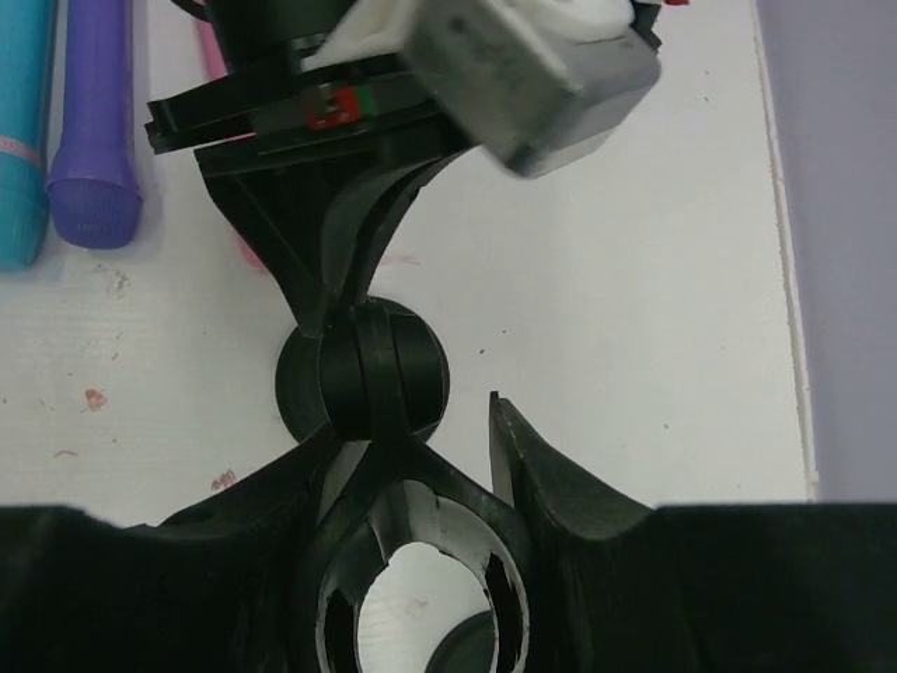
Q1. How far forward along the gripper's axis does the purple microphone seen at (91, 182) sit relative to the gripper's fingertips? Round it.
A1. 18 cm.

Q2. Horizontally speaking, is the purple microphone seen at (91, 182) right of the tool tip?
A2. No.

